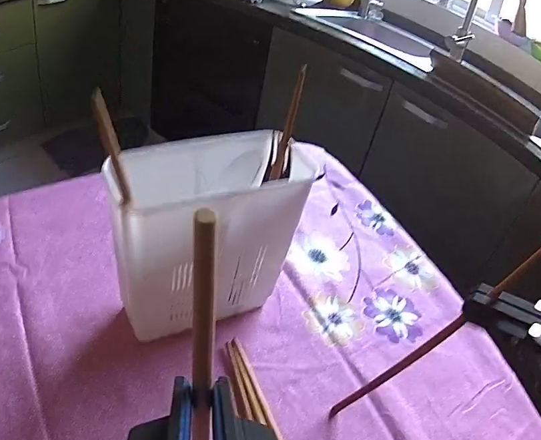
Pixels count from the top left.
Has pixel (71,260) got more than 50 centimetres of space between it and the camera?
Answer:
No
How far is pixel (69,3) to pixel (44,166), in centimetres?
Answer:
Approximately 74.1 centimetres
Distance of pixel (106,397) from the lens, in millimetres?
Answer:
Approximately 287 millimetres
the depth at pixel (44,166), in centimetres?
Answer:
Approximately 161.9 centimetres
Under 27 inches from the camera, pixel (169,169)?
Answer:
Yes
